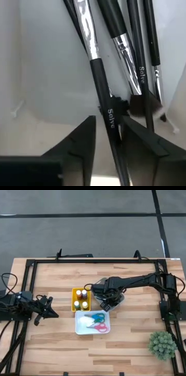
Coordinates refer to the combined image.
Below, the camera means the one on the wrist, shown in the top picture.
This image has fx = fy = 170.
The brush handle seen at <106, 104>: does the gripper go up or down in its camera picture to point straight at it?
Answer: up
Where does the brush handle seen at <106, 104> sit laterally compared with the fingertips (millimetres)? Just the number. Count right as positive.
Answer: -3
Can you tell how far the brush handle seen at <106, 104> is from the camera (millimetres)? Just the number.
Answer: 101
